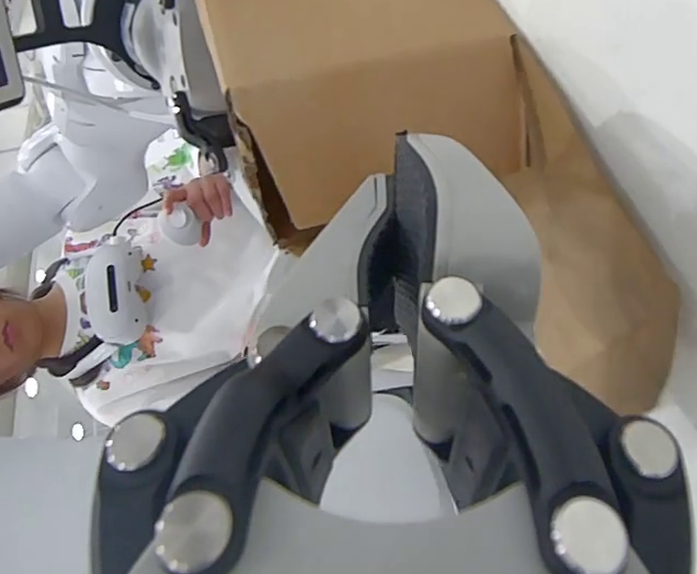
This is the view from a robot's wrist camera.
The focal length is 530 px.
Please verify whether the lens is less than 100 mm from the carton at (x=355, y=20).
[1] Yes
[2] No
2

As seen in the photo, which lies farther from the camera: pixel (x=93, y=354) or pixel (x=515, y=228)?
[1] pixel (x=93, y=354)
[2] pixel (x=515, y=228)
1

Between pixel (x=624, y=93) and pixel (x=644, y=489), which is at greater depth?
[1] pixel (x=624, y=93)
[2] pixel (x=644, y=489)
1

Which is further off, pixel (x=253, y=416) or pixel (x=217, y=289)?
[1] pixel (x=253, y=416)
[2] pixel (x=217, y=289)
2

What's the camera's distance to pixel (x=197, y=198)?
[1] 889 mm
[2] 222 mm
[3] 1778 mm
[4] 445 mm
1

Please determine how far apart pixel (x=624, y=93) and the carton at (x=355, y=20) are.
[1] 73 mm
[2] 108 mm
1

